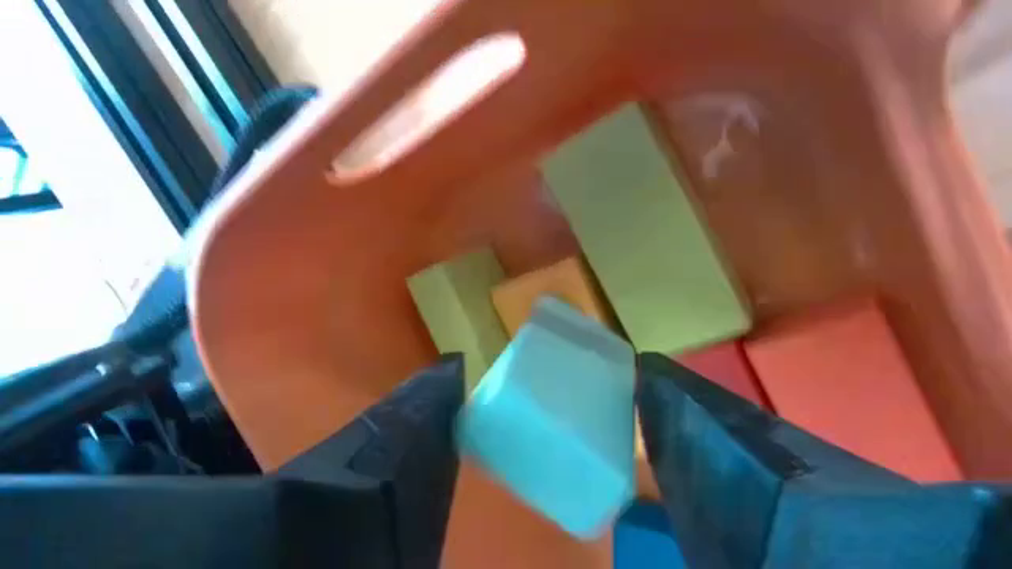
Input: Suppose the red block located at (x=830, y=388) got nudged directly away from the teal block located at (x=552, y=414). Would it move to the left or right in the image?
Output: right
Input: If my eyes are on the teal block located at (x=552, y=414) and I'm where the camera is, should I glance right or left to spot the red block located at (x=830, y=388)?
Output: right
